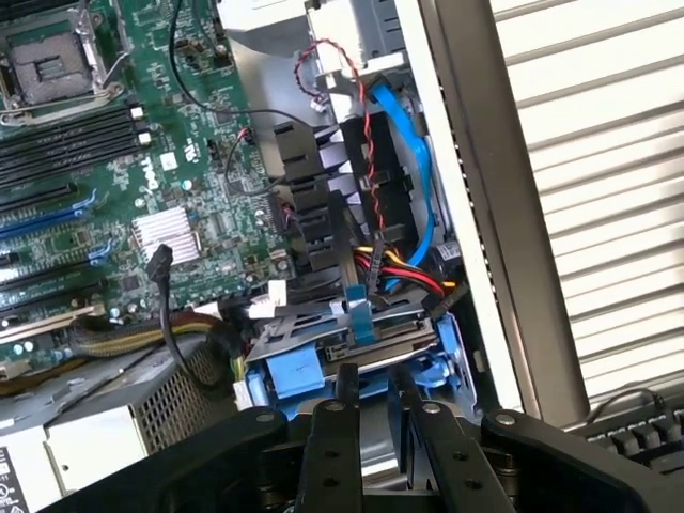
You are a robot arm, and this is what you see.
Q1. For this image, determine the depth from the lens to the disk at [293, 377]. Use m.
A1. 0.224

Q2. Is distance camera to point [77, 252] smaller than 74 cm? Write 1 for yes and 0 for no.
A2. 1

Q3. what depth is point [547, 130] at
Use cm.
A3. 37.8

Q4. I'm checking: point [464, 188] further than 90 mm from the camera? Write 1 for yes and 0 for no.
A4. 1

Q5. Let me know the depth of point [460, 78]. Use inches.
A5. 7.9

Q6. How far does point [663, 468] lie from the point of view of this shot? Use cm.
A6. 36.2

